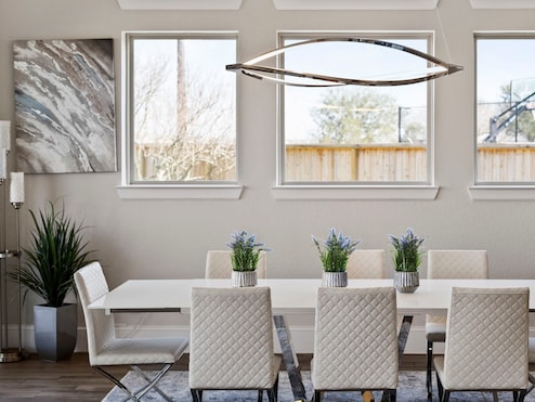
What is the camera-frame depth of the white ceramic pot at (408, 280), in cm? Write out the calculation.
Edge pixels: (393, 282), (419, 282)
Physical size across the line of sight ≈ 14.2 cm
Size in the image = 419 - 393 = 26 px
Focal length ≈ 760 px
Distance from the camera = focal length · physical size / size in the image = 760 · 14.2 / 26 = 415.1 cm
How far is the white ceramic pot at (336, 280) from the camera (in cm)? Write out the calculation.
Edge pixels: (322, 279), (348, 279)
Physical size across the line of sight ≈ 13.9 cm
Size in the image = 348 - 322 = 26 px
Distance from the camera = focal length · physical size / size in the image = 760 · 13.9 / 26 = 406.3 cm
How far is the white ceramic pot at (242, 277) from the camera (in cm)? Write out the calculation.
Edge pixels: (231, 279), (257, 279)
Physical size across the line of sight ≈ 14.2 cm
Size in the image = 257 - 231 = 26 px
Distance from the camera = focal length · physical size / size in the image = 760 · 14.2 / 26 = 415.1 cm
